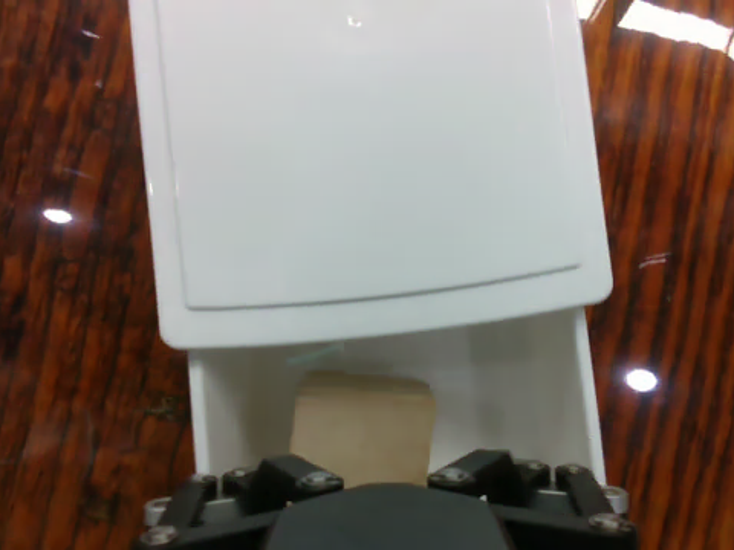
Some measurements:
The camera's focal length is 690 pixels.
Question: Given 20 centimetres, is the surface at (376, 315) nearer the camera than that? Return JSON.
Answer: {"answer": false}

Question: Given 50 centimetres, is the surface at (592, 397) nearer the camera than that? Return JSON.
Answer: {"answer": true}

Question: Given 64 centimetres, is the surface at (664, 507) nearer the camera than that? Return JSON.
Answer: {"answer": true}

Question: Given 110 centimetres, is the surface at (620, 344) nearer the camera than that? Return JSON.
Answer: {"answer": true}

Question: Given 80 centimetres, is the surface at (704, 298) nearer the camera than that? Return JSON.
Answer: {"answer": true}

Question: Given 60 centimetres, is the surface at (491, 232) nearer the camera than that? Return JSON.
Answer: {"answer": true}

